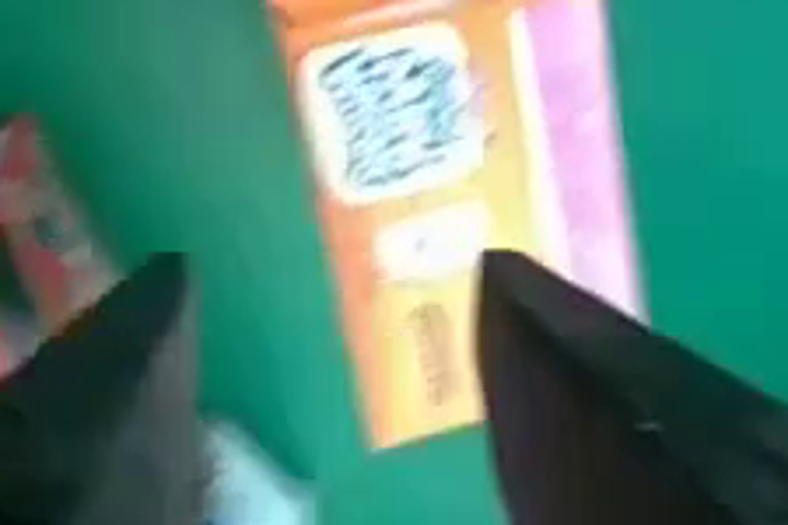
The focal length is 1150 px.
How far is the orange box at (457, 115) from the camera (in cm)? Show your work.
Actual size ≈ 4.0 cm
Endpoints: (308, 151), (611, 79)
Size in the image = √((611 - 308)² + (151 - 79)²) = 311 px
Depth = focal length × actual size / size in the image = 1150 × 4.0 / 311 = 14.8 cm
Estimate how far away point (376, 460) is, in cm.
31.1
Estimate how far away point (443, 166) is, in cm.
15.0
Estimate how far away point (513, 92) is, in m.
0.147
